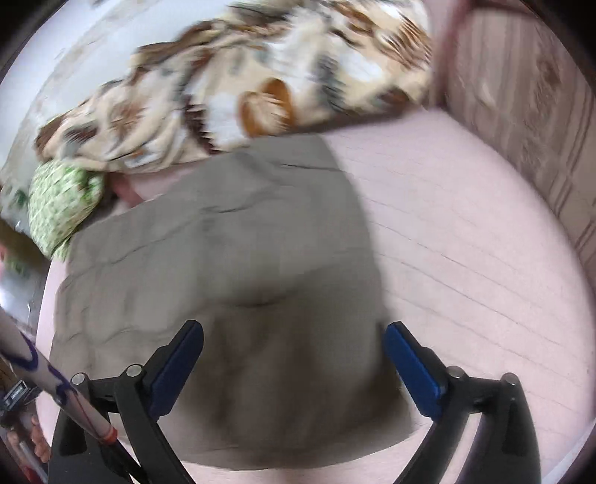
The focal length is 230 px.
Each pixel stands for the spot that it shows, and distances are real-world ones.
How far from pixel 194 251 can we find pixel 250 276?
0.058 meters

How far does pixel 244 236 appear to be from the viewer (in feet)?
0.569

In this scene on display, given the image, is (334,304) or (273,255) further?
(273,255)

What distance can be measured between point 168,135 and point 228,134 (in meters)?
0.126

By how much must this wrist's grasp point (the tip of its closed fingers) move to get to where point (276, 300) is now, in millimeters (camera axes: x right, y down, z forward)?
(-13, -8, 18)

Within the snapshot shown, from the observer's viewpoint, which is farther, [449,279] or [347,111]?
[347,111]

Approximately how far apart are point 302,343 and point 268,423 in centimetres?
5.7

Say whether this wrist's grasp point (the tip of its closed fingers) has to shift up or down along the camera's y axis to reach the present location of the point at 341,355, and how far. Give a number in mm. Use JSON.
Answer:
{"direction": "down", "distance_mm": 21}

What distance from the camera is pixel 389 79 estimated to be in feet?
0.984

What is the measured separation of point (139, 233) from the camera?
22.4cm

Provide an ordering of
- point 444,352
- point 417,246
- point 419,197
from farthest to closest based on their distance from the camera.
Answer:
point 419,197 > point 417,246 > point 444,352

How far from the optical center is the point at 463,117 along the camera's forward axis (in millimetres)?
324

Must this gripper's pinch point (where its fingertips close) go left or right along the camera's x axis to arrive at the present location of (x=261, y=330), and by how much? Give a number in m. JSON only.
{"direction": "left", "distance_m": 0.023}

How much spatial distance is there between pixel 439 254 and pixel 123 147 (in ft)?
1.944

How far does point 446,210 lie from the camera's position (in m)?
0.248

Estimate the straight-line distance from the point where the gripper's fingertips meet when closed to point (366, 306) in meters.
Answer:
0.044

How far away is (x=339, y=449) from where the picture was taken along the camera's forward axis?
0.324ft

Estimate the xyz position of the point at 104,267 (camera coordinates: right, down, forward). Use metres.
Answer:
(-0.235, 0.012, 0.211)

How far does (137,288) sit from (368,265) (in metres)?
0.197

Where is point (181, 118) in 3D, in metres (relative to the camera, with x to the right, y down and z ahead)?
(-0.221, -0.271, 0.349)

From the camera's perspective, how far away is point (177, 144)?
37.9cm

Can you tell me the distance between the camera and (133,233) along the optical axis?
0.226 m

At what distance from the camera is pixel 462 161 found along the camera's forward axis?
283 millimetres

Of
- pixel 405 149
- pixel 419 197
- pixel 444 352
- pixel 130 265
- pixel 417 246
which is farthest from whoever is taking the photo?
pixel 405 149

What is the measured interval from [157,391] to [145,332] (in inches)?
4.61

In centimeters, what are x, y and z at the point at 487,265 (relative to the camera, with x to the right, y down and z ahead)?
(22.5, 1.0, 19.8)

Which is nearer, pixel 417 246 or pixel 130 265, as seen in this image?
pixel 130 265
